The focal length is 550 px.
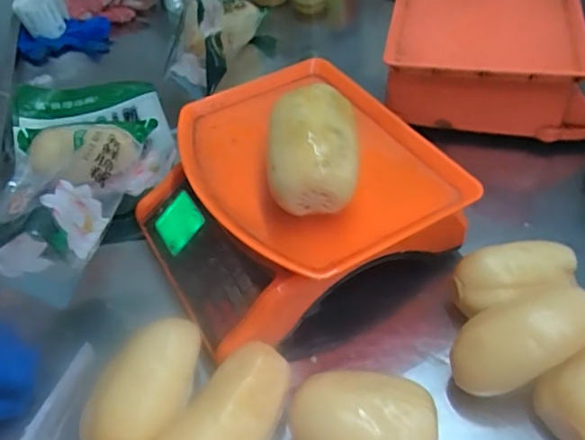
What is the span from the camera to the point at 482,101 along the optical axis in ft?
2.225

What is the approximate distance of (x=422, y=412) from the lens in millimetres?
417

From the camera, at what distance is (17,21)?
0.986 meters

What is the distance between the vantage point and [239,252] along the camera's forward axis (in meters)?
0.529

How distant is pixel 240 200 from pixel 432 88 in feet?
1.007

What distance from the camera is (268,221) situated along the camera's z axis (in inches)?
19.92

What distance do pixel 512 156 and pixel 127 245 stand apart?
51.2 centimetres

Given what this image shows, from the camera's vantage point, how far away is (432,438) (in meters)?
0.411

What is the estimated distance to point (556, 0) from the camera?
73.8cm

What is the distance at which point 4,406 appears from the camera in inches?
18.99

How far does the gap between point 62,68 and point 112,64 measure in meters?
0.089

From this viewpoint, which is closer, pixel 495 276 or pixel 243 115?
pixel 495 276

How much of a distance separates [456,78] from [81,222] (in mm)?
453

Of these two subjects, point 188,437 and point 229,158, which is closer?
point 188,437

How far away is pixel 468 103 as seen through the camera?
0.686 metres

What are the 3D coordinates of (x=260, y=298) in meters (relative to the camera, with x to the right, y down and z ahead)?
(-0.028, 0.070, 0.486)

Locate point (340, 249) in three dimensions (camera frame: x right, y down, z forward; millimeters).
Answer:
(41, 25, 467)

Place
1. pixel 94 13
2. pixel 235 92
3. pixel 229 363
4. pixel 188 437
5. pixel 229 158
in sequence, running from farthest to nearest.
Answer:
pixel 94 13 → pixel 235 92 → pixel 229 158 → pixel 229 363 → pixel 188 437

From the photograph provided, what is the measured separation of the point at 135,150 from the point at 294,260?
34.4cm

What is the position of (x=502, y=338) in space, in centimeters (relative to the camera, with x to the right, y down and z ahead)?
(17.3, 9.8, 45.0)

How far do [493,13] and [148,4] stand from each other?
0.674 m

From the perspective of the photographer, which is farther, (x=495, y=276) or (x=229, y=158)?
(x=229, y=158)

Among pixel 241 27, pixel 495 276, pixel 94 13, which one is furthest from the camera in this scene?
pixel 94 13
